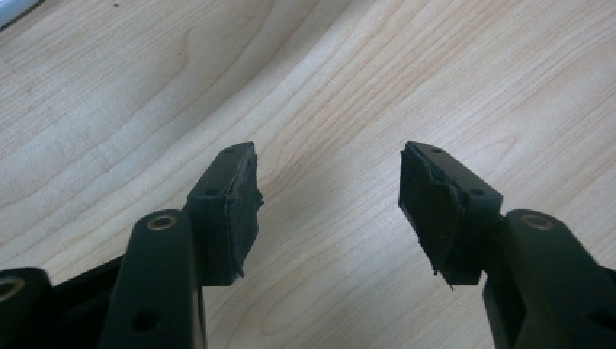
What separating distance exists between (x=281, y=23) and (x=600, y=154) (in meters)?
0.172

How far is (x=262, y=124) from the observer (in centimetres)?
14.6

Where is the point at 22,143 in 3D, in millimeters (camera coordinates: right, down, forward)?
(-126, -14, 138)

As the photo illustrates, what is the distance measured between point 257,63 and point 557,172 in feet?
0.513

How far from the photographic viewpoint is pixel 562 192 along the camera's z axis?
156 mm

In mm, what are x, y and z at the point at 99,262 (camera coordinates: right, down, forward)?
(-93, 39, 139)

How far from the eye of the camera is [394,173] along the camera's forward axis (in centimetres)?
15.0

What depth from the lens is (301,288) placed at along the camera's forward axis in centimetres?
14.6

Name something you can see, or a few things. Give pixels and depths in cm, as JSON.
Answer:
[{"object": "worktop", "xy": [349, 87], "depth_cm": 14.9}]

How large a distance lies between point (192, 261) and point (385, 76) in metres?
0.124

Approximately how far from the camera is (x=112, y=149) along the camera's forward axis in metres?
0.140

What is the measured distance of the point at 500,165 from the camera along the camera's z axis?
0.154 m

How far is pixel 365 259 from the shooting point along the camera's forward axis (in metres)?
0.148

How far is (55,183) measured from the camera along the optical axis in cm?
13.8

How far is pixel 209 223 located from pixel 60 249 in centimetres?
10.7
